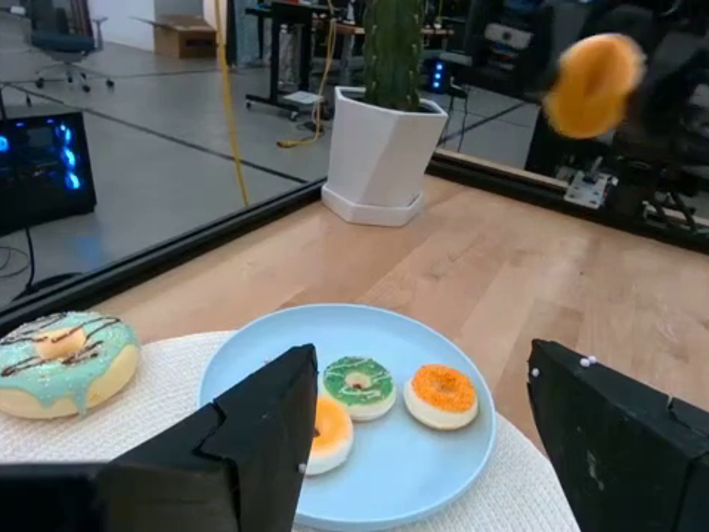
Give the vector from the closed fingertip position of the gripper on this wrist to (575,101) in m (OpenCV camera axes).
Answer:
(0.101, -0.107, 0.137)

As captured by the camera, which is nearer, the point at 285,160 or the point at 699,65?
the point at 699,65

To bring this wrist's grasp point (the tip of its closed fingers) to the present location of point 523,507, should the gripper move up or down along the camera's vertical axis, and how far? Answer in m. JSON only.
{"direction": "down", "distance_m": 0.118}

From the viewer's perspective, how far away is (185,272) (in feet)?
1.467

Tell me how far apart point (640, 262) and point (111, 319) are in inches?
22.72

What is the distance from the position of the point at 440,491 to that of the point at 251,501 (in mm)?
229

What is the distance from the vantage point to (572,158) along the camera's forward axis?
3.435 ft

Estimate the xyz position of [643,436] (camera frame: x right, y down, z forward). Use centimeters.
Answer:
(4.0, 2.4, 6.4)

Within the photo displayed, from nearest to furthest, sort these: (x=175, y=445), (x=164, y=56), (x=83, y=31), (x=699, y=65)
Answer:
(x=175, y=445) < (x=699, y=65) < (x=83, y=31) < (x=164, y=56)

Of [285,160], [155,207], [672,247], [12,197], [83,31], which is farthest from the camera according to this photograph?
[83,31]

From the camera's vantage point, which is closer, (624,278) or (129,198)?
(624,278)

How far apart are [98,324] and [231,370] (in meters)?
0.092

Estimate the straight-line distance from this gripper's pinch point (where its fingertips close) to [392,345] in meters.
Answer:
0.268

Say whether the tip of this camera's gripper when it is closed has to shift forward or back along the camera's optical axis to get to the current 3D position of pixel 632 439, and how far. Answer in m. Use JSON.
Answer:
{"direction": "back", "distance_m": 0.042}

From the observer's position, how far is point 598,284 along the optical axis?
0.516 m

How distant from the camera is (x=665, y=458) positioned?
6.0 cm

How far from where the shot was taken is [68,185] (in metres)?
2.281

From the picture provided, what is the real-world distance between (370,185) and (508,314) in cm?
21.9

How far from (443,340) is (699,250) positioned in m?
0.491

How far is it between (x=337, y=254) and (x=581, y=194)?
1.432 feet

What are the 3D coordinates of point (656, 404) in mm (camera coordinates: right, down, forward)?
(46, 21, 70)

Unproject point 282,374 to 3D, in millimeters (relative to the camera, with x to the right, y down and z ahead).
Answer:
(-13, 20, 87)

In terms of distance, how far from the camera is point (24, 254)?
1.982 meters

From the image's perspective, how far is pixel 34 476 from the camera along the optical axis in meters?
0.036

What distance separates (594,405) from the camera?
2.99 inches

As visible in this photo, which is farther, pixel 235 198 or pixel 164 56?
pixel 164 56

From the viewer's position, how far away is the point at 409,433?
30.4 cm
